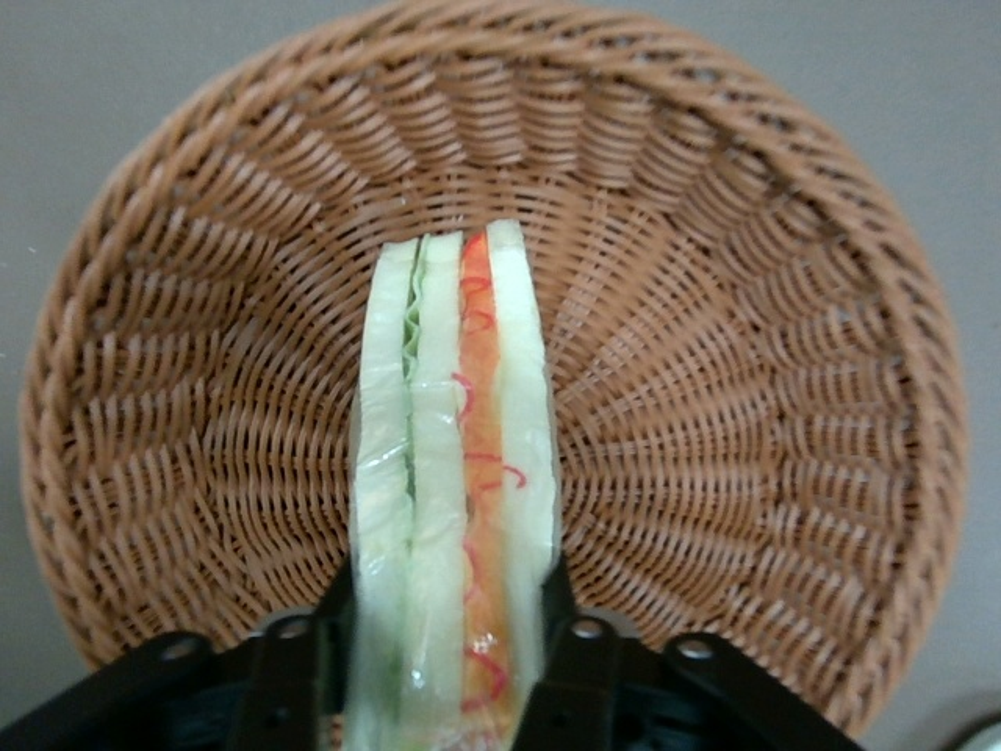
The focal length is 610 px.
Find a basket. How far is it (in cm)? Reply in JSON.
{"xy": [751, 393], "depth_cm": 22.3}
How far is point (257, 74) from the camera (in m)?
0.162
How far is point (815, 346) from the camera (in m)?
0.201
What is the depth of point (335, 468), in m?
0.229
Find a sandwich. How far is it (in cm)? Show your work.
Location: (455, 487)
Edges: (353, 483), (559, 490)
Span in the image = √((559 − 353)² + (490 − 483)²) = 206 px
Actual span ≈ 5.0 cm
Distance = focal length × actual span / span in the image = 610 × 5.0 / 206 = 14.8 cm
